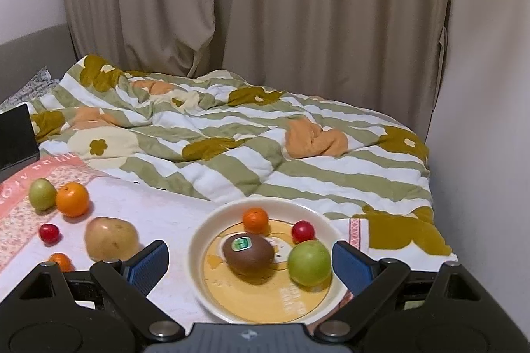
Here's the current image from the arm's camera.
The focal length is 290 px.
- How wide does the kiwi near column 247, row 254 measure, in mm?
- ~60 millimetres.
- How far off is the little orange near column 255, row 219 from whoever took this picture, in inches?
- ~15.0 inches.
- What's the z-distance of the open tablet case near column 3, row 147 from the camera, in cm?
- ~81.7 centimetres.
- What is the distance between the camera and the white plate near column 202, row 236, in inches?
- ~14.4 inches.
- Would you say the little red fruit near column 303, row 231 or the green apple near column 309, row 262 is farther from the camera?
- The little red fruit.
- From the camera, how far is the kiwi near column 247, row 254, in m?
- ~0.319 metres.
